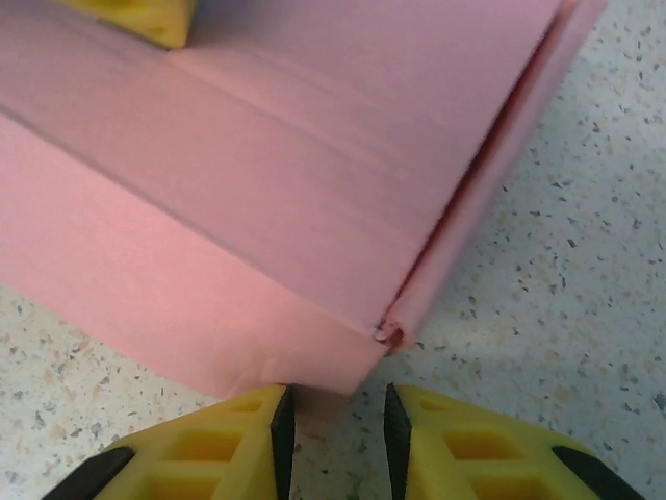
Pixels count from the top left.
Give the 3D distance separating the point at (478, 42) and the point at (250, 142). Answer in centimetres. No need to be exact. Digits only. 6
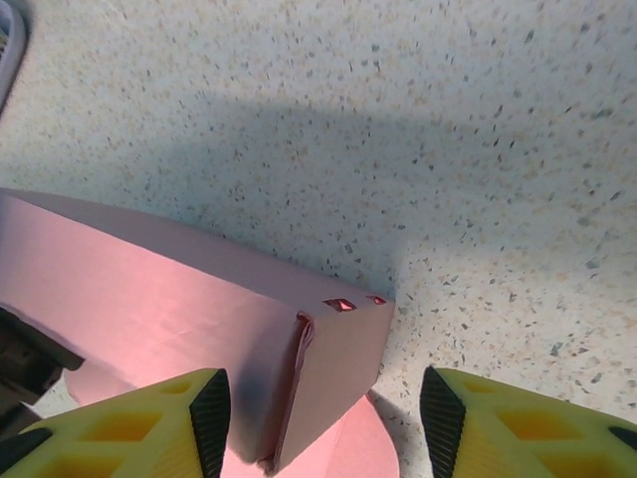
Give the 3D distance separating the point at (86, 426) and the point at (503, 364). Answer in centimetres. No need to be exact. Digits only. 15
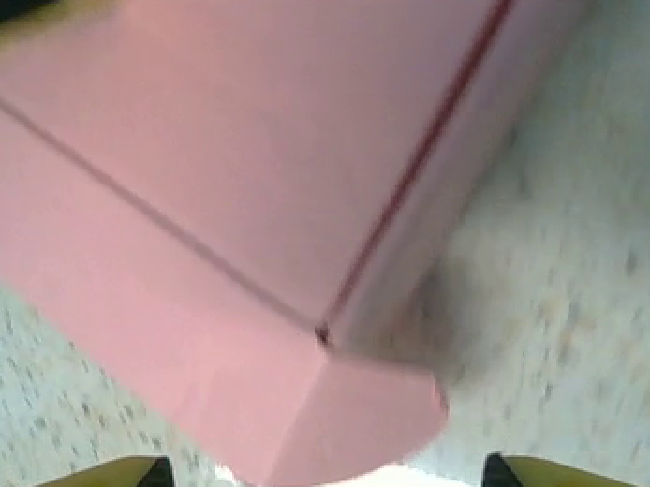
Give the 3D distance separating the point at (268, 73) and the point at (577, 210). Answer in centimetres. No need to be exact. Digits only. 7
